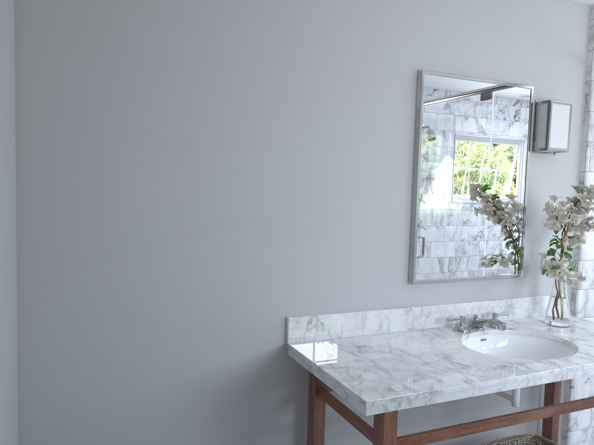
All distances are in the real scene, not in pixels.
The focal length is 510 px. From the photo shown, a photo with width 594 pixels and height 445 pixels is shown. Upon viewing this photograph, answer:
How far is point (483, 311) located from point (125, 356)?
171 centimetres

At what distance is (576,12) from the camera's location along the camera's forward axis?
2.72 m

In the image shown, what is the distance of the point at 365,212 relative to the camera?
2282 millimetres

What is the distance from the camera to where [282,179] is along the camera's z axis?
2109mm

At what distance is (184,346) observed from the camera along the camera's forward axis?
200 centimetres

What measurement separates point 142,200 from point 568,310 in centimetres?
210

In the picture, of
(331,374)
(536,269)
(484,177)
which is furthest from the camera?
(536,269)

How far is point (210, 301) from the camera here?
6.63ft

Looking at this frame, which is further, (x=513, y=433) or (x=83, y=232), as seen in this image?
(x=513, y=433)

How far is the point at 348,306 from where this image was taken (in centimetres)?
228

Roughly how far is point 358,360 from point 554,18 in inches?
80.5

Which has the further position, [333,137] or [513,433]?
[513,433]

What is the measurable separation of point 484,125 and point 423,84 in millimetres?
405

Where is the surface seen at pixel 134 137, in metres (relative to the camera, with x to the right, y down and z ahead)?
(-0.59, -0.31, 1.86)

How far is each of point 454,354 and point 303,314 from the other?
0.63 metres

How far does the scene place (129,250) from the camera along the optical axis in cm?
188

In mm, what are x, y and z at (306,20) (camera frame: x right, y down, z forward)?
(39, -825, 2099)

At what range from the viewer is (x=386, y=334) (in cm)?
234

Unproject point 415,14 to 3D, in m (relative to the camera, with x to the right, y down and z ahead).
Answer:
(0.53, -0.94, 2.31)

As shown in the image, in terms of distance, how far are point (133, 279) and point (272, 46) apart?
3.47ft

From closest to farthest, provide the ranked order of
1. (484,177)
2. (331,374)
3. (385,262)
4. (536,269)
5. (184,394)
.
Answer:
(331,374), (184,394), (385,262), (484,177), (536,269)

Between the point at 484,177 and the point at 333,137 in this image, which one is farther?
the point at 484,177

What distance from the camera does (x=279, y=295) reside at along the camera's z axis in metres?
2.14
